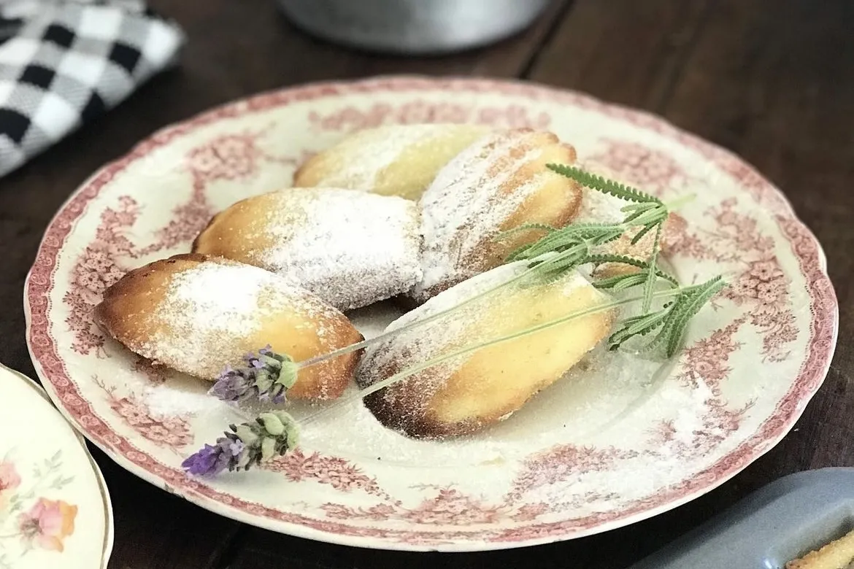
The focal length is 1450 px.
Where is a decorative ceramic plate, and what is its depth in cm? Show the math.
Location: (497, 466)
Edge pixels: (25, 298), (825, 358)
Size in pixels = sqrt((825 - 25)**2 + (358 - 298)**2) = 802 px
Real size ~ 24.1 cm
Depth = focal length * real size / size in pixels = 1450 * 24.1 / 802 = 43.6 cm
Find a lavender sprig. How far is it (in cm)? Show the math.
Location: (246, 446)
Edge pixels: (185, 469), (296, 424)
Size in pixels = sqrt((296 - 185)**2 + (469 - 424)**2) = 120 px
Real size ~ 3.2 cm
Depth = focal length * real size / size in pixels = 1450 * 3.2 / 120 = 38.7 cm
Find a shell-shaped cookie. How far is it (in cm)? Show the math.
Location: (225, 321)
Edge pixels: (105, 295), (358, 354)
Size in pixels = sqrt((358 - 105)**2 + (354 - 295)**2) = 260 px
Real size ~ 7.7 cm
Depth = focal length * real size / size in pixels = 1450 * 7.7 / 260 = 42.9 cm
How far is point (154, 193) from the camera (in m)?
0.513
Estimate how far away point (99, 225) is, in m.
0.488
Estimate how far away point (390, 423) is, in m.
0.425
